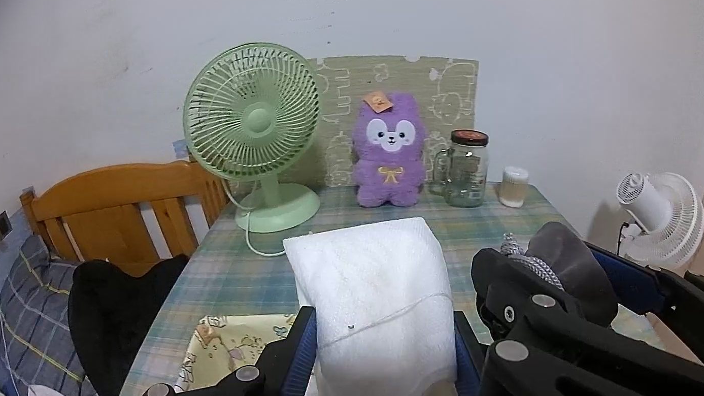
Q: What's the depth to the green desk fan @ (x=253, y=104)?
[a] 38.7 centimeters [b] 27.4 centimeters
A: a
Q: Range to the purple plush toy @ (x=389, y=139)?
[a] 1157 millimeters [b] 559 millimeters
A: b
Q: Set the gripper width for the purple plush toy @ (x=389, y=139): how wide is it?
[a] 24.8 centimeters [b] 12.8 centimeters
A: b
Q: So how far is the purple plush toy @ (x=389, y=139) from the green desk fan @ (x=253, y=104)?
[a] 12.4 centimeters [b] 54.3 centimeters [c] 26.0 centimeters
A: c
